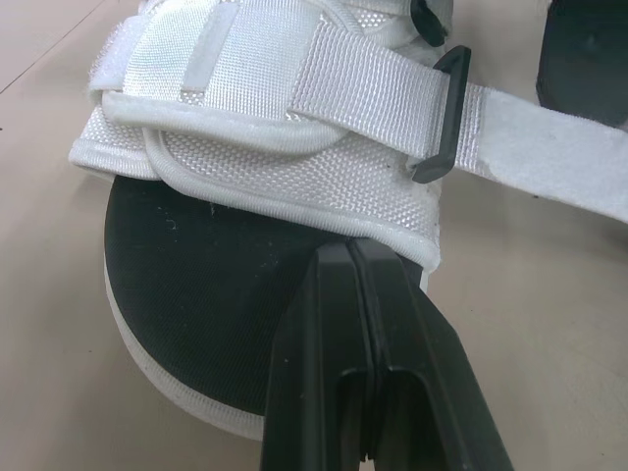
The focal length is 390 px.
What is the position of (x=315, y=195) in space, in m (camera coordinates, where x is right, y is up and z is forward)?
(0.000, 0.010, 0.099)

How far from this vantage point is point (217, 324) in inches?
3.69

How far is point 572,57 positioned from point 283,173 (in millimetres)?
82

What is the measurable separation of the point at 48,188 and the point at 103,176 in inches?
1.14

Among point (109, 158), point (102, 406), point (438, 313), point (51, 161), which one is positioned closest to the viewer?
point (438, 313)

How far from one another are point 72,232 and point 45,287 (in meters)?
0.02

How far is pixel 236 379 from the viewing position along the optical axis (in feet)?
0.29

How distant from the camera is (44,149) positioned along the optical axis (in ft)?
0.51

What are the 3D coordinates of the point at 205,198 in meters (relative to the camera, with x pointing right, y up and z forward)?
(-0.029, 0.010, 0.103)

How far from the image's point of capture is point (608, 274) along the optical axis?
0.11 m

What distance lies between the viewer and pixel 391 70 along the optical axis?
0.328 ft

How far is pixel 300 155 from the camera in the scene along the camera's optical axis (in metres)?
0.10

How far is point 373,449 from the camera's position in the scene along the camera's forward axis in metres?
0.06

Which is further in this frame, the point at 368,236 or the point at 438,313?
the point at 368,236

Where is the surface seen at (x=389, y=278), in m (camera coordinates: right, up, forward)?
(0.013, -0.008, 0.070)

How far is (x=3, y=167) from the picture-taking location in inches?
5.87

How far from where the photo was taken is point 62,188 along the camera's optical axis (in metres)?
0.14

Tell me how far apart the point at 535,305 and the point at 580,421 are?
30 millimetres

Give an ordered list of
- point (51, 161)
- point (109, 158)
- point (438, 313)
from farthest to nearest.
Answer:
1. point (51, 161)
2. point (109, 158)
3. point (438, 313)

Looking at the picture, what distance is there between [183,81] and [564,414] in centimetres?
12.3

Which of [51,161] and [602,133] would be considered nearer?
[602,133]

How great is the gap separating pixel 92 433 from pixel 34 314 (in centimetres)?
4.2
